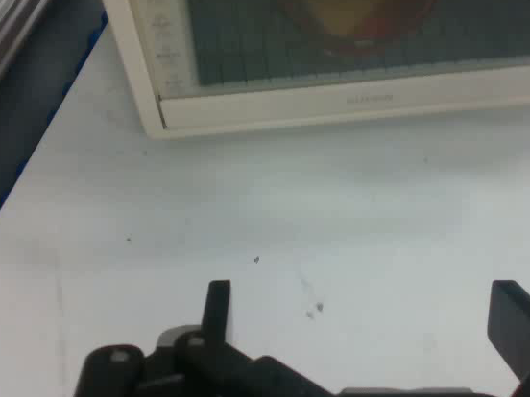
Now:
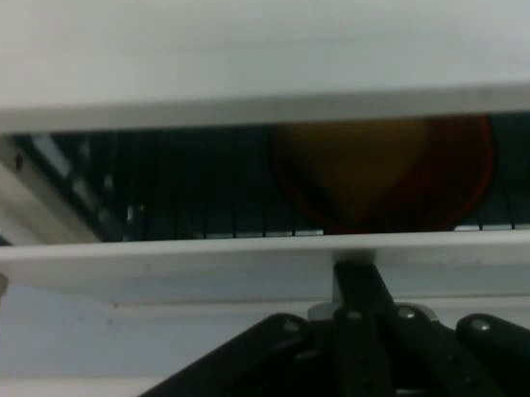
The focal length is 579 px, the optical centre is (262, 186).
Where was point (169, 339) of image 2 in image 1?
[197, 157]
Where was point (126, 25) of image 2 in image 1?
out of view
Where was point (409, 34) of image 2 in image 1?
out of view
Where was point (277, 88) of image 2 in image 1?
out of view
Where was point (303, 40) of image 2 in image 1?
out of view
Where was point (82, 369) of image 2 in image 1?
[129, 182]
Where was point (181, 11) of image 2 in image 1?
out of view
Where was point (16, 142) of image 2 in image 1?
out of view
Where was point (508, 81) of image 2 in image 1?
out of view
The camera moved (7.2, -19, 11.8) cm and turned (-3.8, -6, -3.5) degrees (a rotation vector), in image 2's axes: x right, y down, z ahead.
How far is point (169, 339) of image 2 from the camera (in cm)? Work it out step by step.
Match in image 1: (197, 157)
Lens distortion: small
With the camera's turn undone = (197, 157) rotated by (3.8, 6, 3.5) degrees = (261, 117)
Shift in y = 117 - 339 = -222 px
Pixels from centre = 117 - 186 = -69 px
Depth = (focal length * move down - pixels from centre * move ahead) / shift = (579 * (-19) - (-69) * 11.8) / (-222) = (-11001 - (-814.2)) / (-222) = -10186.8 / (-222) = 45.9 cm
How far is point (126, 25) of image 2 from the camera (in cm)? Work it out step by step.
Match in image 1: out of view, so can't triangulate
Depth by eye ~ 20.5 cm
